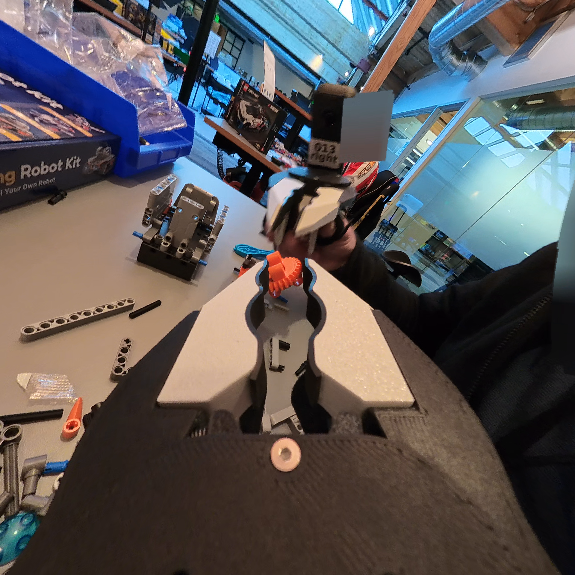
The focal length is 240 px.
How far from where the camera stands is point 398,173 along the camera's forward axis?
463.3 cm

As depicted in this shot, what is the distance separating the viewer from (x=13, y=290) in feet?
0.571

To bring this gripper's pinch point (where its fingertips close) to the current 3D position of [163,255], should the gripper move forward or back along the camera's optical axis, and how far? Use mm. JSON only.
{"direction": "forward", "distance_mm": 104}

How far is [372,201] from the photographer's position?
6.019ft

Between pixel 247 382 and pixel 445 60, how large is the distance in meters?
5.175

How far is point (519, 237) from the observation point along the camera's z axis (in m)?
2.072

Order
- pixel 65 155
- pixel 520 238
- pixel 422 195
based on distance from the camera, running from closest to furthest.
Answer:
pixel 65 155 < pixel 520 238 < pixel 422 195

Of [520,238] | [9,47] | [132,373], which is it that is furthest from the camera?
[520,238]

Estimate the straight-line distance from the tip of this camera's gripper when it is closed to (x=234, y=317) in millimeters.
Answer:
70

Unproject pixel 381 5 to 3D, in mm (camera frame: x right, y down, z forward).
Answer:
(1863, -5561, 4758)

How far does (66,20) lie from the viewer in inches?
11.56

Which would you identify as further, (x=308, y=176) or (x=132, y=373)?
(x=308, y=176)

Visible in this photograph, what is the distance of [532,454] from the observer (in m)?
0.212

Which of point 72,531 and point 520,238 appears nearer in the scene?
point 72,531

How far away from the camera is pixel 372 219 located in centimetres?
193.9

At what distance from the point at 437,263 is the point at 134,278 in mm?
4010

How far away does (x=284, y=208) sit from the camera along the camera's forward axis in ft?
0.666

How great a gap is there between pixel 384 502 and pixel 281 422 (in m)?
0.190

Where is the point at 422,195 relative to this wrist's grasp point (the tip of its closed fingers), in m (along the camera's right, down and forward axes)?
(1.919, -1.294, 3.279)

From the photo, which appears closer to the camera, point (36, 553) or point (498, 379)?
point (36, 553)

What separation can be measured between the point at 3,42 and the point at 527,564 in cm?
53.2

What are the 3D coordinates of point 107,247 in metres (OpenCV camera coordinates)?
(-0.185, -0.041, 0.249)

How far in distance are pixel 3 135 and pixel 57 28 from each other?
0.218 m

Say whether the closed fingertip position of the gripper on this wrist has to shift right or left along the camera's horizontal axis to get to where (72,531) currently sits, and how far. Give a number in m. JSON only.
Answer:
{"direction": "left", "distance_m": 0.036}

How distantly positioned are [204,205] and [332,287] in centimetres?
26.4

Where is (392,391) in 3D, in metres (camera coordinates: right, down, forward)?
(0.028, 0.028, 0.065)

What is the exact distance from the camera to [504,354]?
0.861 ft
